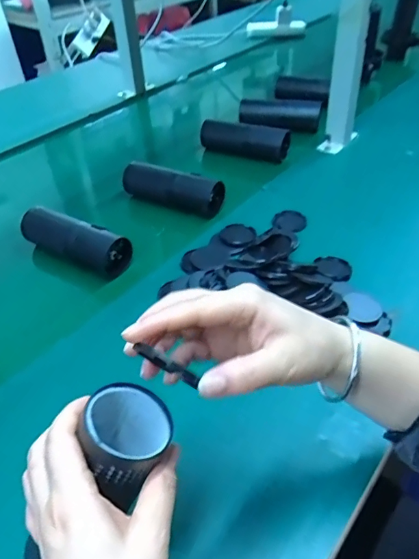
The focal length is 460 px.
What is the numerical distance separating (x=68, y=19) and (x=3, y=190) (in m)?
0.803

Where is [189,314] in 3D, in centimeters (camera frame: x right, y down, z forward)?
(-1.2, 2.0, 27.1)

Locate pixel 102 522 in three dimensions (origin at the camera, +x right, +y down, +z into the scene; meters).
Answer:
(-0.055, 0.124, 0.236)

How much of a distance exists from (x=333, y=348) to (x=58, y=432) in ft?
0.571

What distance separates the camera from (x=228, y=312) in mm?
278

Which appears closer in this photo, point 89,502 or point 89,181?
point 89,502

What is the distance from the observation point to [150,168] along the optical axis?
0.732 m

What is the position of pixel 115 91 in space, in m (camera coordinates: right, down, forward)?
(-0.249, -0.496, 1.208)

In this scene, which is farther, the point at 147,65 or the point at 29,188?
the point at 29,188

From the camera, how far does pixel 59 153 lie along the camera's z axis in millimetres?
2085

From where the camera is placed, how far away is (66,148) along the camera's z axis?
2074 millimetres

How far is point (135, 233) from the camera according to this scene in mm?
768

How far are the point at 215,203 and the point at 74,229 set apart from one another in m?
0.217

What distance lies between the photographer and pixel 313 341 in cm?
28.8

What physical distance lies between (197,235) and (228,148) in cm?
23.3

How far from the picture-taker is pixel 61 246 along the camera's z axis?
2.031ft

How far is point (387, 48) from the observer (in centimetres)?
126.8

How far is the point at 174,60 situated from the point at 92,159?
781 millimetres

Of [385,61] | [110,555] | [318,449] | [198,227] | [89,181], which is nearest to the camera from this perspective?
[110,555]

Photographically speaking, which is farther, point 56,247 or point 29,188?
point 29,188

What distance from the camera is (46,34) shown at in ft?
6.156

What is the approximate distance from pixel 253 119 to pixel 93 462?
82.4 cm

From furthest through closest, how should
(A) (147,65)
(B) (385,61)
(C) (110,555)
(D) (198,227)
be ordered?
1. (A) (147,65)
2. (B) (385,61)
3. (D) (198,227)
4. (C) (110,555)
